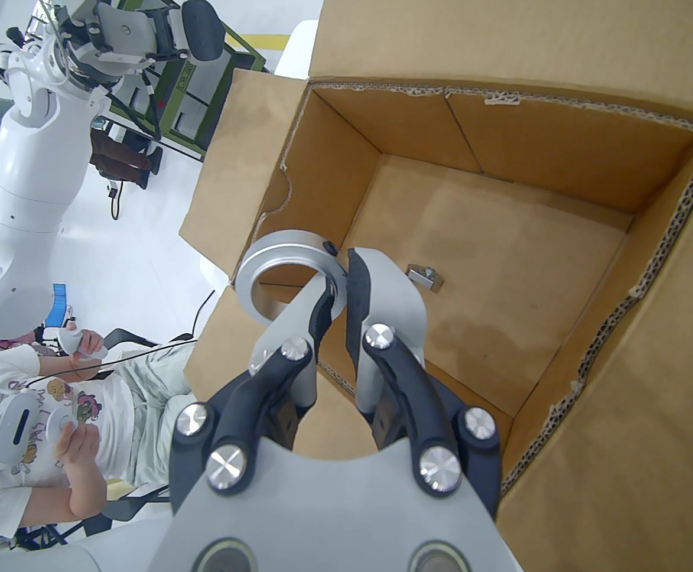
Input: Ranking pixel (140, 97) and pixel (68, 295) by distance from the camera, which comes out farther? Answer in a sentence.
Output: Pixel (68, 295) is deeper.
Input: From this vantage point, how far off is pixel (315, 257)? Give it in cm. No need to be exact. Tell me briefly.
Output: About 12 cm from the camera.
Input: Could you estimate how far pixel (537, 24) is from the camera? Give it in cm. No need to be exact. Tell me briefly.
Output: Approximately 14 cm.
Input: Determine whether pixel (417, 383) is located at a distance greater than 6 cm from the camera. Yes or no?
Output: Yes
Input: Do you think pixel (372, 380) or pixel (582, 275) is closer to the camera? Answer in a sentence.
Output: It's pixel (372, 380).
